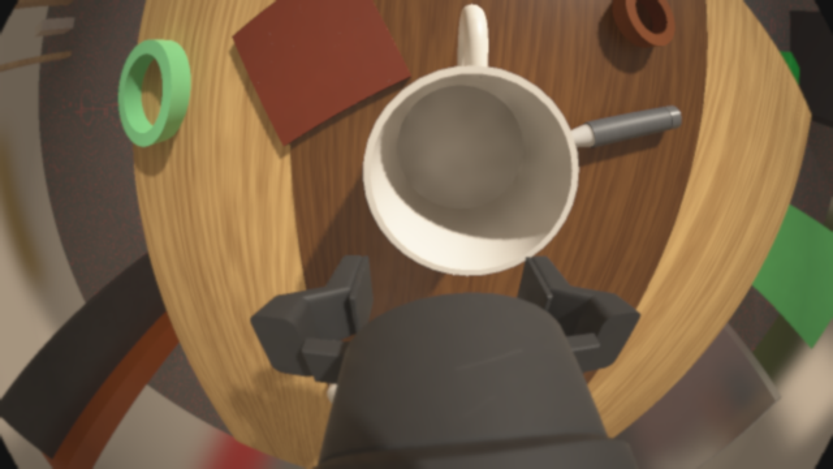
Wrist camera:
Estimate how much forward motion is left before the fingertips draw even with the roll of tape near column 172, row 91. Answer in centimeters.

8.9

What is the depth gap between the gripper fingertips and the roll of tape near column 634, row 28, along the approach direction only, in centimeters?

7.4

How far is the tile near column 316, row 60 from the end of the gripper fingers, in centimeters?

16.3

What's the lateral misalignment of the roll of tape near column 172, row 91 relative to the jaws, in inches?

8.5 to the left

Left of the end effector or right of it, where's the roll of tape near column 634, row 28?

right

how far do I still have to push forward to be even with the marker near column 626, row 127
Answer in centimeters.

7.3

